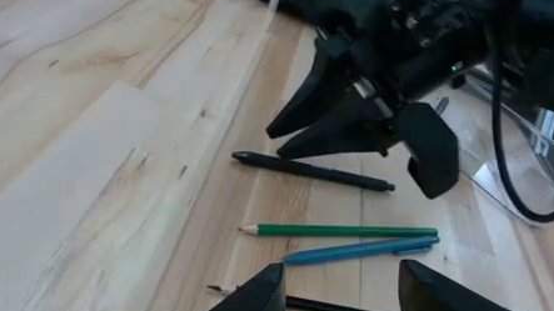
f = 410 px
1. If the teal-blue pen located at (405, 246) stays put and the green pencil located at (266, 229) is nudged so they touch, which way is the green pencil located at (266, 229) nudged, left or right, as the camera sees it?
right
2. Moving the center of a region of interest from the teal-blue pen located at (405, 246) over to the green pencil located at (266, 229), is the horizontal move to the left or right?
left
